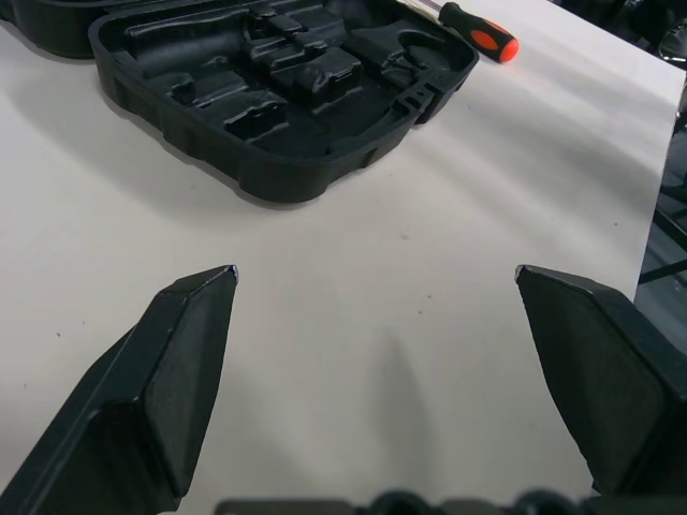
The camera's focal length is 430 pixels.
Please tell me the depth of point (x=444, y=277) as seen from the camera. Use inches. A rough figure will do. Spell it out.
seven inches
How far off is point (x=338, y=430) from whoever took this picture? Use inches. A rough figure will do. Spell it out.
five inches
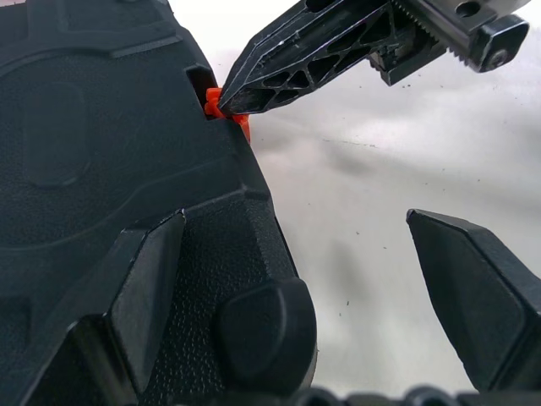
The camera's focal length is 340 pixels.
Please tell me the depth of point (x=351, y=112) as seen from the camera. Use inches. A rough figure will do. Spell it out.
eight inches
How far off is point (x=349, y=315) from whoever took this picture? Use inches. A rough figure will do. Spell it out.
six inches
